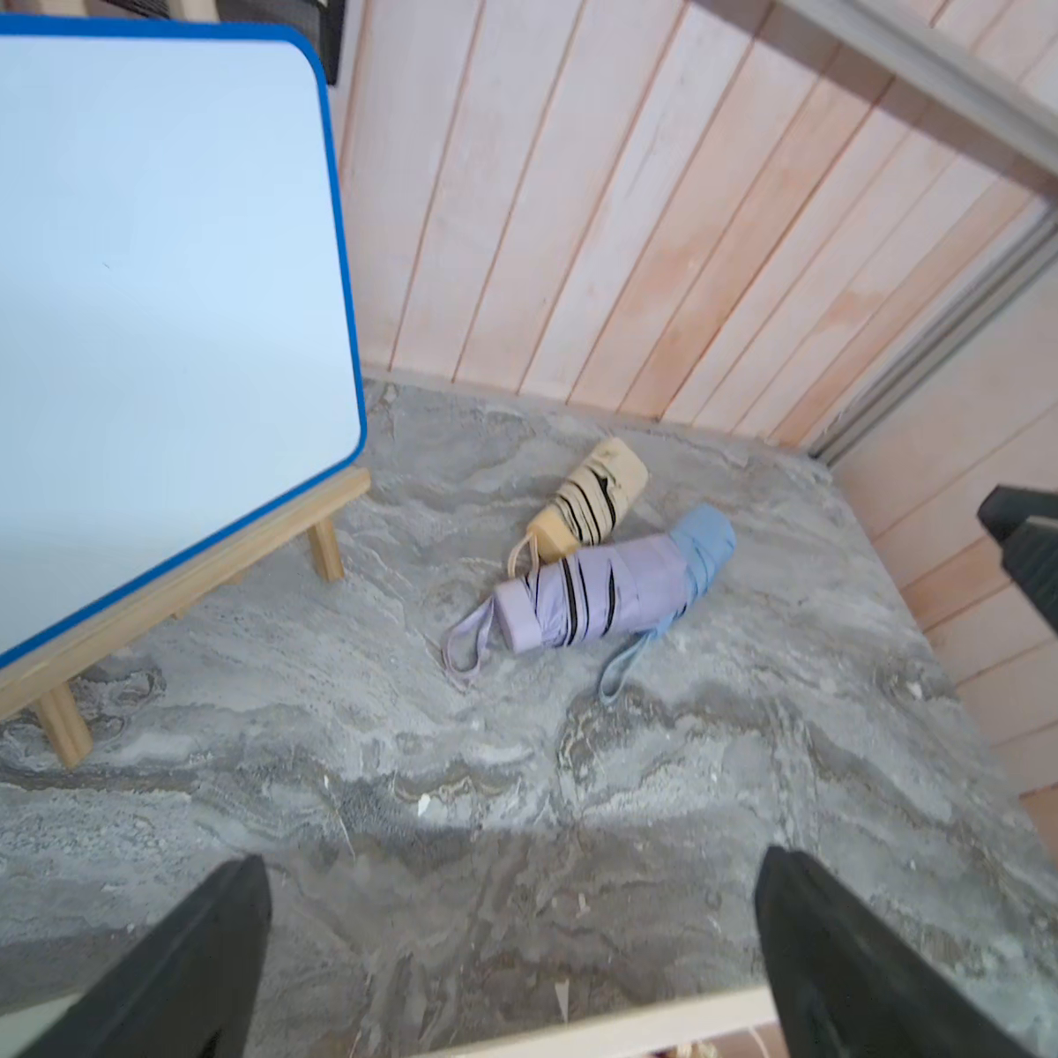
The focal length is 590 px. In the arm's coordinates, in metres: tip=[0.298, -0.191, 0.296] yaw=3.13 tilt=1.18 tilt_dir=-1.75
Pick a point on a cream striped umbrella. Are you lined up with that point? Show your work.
Cream striped umbrella: pixel (589, 500)
Spot straight below the gripper: (307, 995)
Offset right in the image: about 0.164 m
Offset up in the image: about 0.331 m
Image right, in the arm's axes = (cos(yaw), sin(yaw)) = (cos(3.13), sin(3.13)) = (-1.000, 0.012)
Image up, in the arm's axes = (-sin(yaw), cos(yaw)) = (-0.012, -1.000)
Move = offset right * image right + offset up * image up = 0.164 * (-1.000, 0.012) + 0.331 * (-0.012, -1.000) = (-0.168, -0.329) m
Goal = tip + move = (0.298, -0.191) + (-0.168, -0.329) = (0.130, -0.520) m
Distance to move = sqrt((-0.168)^2 + (-0.329)^2) = 0.369 m
Lined up (within 0.02 m)? 0.369 >= 0.02, so no
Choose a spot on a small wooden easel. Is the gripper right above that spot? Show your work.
Small wooden easel: pixel (145, 604)
Spot straight below the gripper: (307, 995)
Offset right in the image: about -0.115 m
Offset up in the image: about 0.137 m
Image right, in the arm's axes = (cos(yaw), sin(yaw)) = (cos(3.13), sin(3.13)) = (-1.000, 0.012)
Image up, in the arm's axes = (-sin(yaw), cos(yaw)) = (-0.012, -1.000)
Move = offset right * image right + offset up * image up = -0.115 * (-1.000, 0.012) + 0.137 * (-0.012, -1.000) = (0.113, -0.138) m
Goal = tip + move = (0.298, -0.191) + (0.113, -0.138) = (0.411, -0.329) m
Distance to move = sqrt(0.113^2 + (-0.138)^2) = 0.178 m
Lined up (within 0.02 m)? 0.178 >= 0.02, so no
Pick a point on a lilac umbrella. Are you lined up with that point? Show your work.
Lilac umbrella: pixel (598, 596)
Spot straight below the gripper: (307, 995)
Offset right in the image: about 0.157 m
Offset up in the image: about 0.229 m
Image right, in the arm's axes = (cos(yaw), sin(yaw)) = (cos(3.13), sin(3.13)) = (-1.000, 0.012)
Image up, in the arm's axes = (-sin(yaw), cos(yaw)) = (-0.012, -1.000)
Move = offset right * image right + offset up * image up = 0.157 * (-1.000, 0.012) + 0.229 * (-0.012, -1.000) = (-0.160, -0.227) m
Goal = tip + move = (0.298, -0.191) + (-0.160, -0.227) = (0.138, -0.418) m
Distance to move = sqrt((-0.160)^2 + (-0.227)^2) = 0.278 m
Lined up (within 0.02 m)? 0.278 >= 0.02, so no
